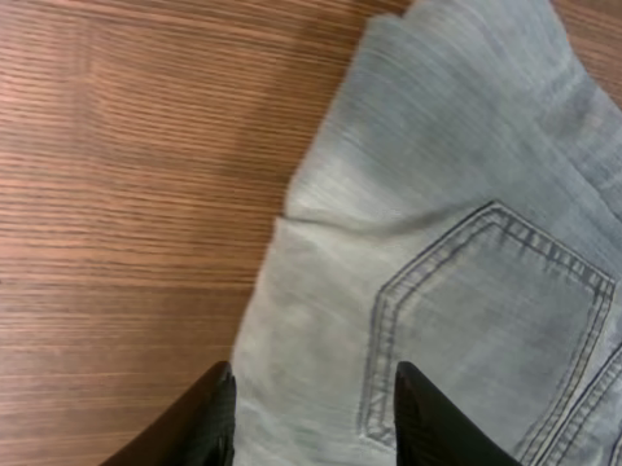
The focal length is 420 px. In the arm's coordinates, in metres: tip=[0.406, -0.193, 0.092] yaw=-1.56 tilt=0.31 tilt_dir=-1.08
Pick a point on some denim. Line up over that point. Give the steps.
Denim: pixel (500, 250)
Going straight down, the gripper lands at: (253, 241)
Offset right in the picture ≈ 0.132 m
Offset up in the picture ≈ -0.015 m
Picture right, in the arm's axes = (cos(yaw), sin(yaw)) = (cos(-1.56), sin(-1.56)) = (0.011, -1.000)
Picture up, in the arm's axes = (-sin(yaw), cos(yaw)) = (1.000, 0.011)
Move = offset right × picture right + offset up × picture up = 0.132 × (0.011, -1.000) + (-0.015) × (1.000, 0.011) = (-0.014, -0.132) m
New position = tip + move = (0.406, -0.193) + (-0.014, -0.132) = (0.392, -0.325) m
Length of the move = √((-0.014)² + (-0.132)²) = 0.133 m
Lined up before moving (within 0.02 m)? 0.133 ≥ 0.02, so no
